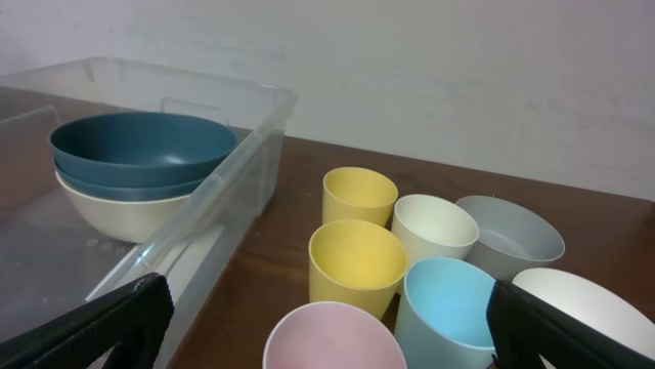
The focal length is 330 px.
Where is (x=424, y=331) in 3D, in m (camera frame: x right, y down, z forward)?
(0.061, 0.091, 0.203)

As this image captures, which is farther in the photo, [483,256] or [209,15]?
[209,15]

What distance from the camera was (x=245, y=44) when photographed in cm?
55.2

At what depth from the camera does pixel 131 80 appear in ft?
1.39

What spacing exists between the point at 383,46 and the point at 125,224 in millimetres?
442

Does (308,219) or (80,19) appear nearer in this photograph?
(308,219)

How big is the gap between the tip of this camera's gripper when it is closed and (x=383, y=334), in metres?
0.11

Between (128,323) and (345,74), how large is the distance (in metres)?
0.53

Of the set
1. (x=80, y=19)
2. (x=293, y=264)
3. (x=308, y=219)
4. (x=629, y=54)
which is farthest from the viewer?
(x=80, y=19)

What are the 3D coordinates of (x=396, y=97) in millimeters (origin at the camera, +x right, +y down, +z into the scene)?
(123, -145, 567)

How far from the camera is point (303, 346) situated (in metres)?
0.20

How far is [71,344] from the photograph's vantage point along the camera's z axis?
63 millimetres

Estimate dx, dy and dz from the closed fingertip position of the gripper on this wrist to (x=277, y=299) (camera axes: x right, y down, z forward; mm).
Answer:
(-42, 71, 206)

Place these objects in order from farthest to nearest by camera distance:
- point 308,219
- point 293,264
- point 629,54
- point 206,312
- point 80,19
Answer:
point 80,19
point 629,54
point 308,219
point 293,264
point 206,312

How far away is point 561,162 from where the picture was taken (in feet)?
1.91

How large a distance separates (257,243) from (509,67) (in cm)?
47.0

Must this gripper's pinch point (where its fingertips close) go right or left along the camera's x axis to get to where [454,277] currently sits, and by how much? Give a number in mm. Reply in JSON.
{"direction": "right", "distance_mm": 100}

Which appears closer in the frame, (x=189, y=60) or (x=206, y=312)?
(x=206, y=312)

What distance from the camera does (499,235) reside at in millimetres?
433

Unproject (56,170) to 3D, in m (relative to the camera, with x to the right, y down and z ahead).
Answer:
(-0.230, -0.011, 0.282)

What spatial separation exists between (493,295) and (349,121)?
52.6cm

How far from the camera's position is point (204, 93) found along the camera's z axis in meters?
0.41

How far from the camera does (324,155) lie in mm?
579

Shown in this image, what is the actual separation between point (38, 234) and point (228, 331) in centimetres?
22.7

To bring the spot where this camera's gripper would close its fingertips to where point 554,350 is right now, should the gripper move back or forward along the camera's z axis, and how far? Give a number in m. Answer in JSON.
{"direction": "back", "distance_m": 0.029}

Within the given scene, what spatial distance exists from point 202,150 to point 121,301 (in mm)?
342

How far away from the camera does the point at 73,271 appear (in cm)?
29.5
